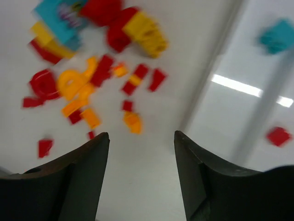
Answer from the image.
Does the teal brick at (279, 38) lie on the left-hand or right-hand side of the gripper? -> right
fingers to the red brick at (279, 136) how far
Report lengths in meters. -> 0.186 meters
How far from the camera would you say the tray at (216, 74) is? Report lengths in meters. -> 0.246 meters
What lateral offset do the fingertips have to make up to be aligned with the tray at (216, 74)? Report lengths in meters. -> 0.098 meters right
